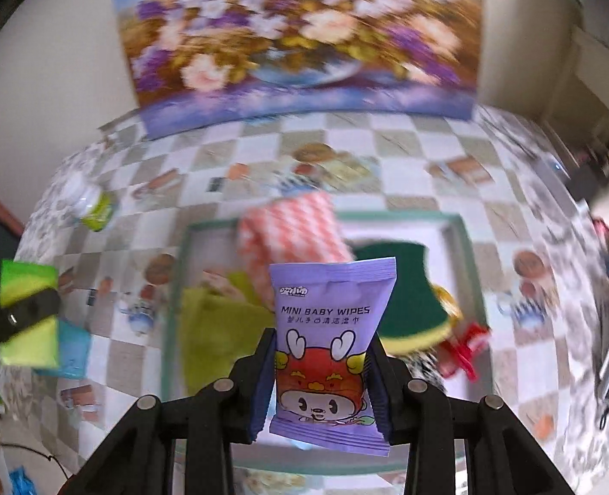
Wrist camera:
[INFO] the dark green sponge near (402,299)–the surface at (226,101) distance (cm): 39.9
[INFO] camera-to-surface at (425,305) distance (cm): 17.4
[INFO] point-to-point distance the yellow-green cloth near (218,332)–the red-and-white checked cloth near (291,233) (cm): 9.7
